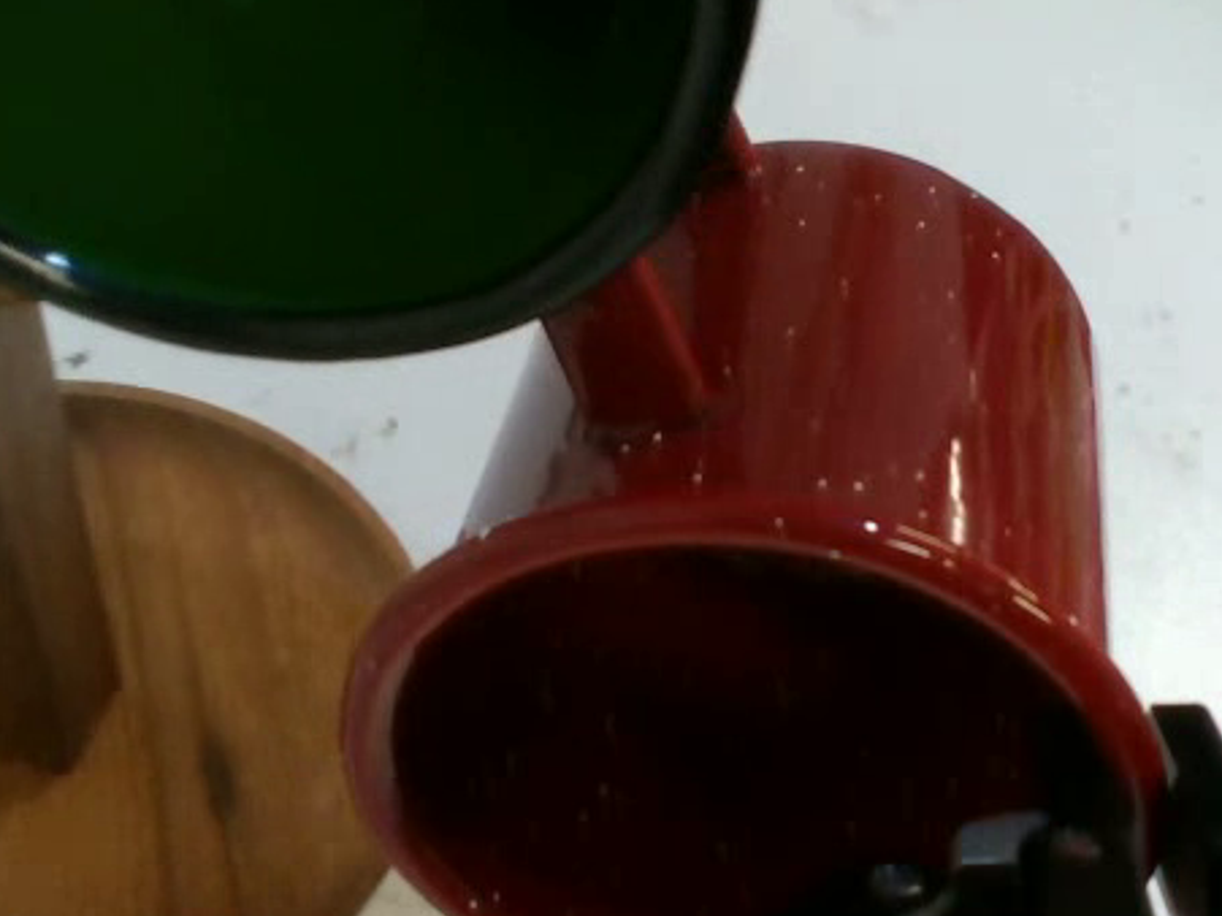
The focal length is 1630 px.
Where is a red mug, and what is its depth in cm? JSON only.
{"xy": [751, 632], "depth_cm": 23.1}
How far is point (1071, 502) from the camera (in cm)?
17.6
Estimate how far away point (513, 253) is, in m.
0.14
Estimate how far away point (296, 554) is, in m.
0.35
